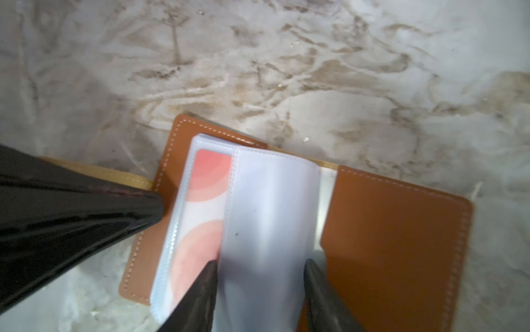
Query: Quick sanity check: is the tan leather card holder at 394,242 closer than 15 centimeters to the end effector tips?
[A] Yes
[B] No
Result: A
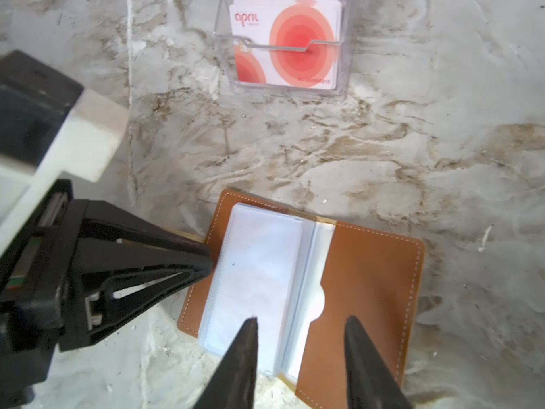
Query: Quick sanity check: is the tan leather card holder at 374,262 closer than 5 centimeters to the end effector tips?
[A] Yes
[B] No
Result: B
